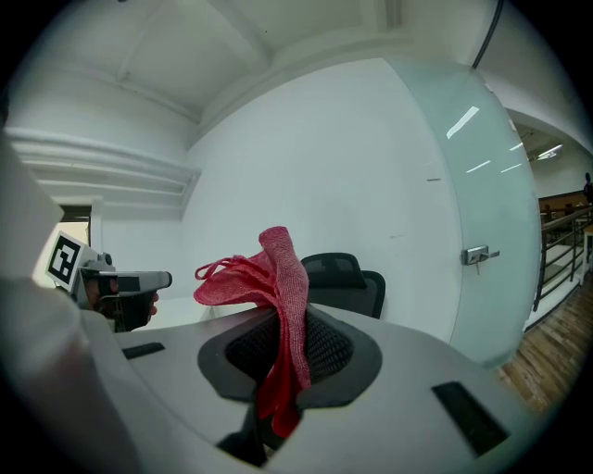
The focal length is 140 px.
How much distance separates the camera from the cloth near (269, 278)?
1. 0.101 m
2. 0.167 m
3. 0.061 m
1.

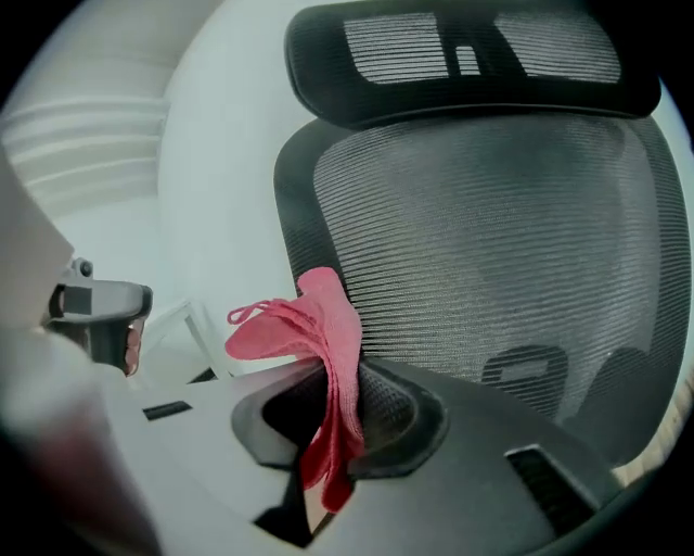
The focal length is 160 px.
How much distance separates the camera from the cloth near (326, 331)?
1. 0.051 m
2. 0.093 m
2.

